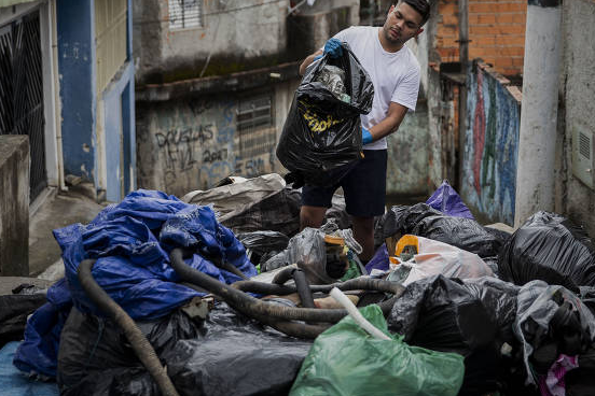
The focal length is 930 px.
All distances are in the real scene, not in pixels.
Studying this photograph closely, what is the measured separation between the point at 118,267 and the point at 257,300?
0.54 metres

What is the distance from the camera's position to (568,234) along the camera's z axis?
14.6 ft

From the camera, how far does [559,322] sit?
344 centimetres

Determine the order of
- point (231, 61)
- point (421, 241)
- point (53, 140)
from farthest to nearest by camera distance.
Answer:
point (231, 61) → point (53, 140) → point (421, 241)

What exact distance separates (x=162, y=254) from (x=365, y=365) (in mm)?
1039

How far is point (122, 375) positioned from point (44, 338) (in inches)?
20.6

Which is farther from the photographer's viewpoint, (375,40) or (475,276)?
(375,40)

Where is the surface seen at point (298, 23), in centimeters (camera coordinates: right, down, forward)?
(1, -412, 2184)

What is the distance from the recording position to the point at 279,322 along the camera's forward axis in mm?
3515

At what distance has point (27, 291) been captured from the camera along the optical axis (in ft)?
14.8

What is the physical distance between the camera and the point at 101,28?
12.6 meters

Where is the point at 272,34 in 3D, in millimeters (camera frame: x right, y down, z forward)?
(-579, -3739, 21301)

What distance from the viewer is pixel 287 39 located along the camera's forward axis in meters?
21.7

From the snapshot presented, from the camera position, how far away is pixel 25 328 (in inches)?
156

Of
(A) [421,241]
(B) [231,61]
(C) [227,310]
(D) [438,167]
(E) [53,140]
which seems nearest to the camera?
(C) [227,310]

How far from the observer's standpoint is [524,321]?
11.4ft

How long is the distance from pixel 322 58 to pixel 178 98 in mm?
14946

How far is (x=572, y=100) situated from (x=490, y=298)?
4780 mm

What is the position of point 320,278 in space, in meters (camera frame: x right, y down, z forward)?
(0.11, 0.38, 4.38)

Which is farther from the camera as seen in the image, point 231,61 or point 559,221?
point 231,61

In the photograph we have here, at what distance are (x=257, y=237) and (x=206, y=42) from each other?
14.8m

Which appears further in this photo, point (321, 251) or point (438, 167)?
point (438, 167)

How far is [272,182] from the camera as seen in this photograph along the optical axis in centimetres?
660
